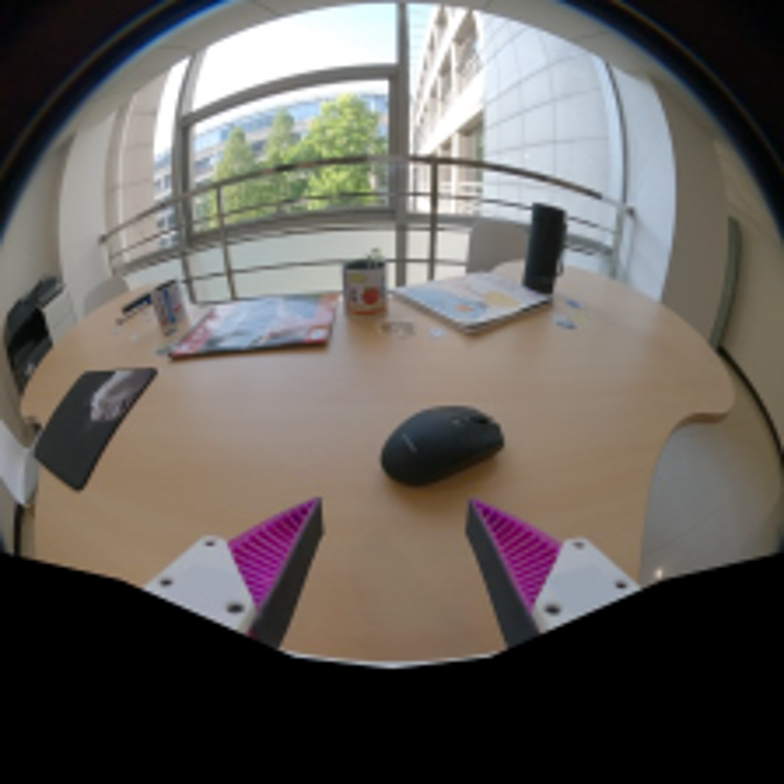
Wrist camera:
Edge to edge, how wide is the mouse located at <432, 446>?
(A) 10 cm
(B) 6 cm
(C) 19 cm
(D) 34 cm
(B)
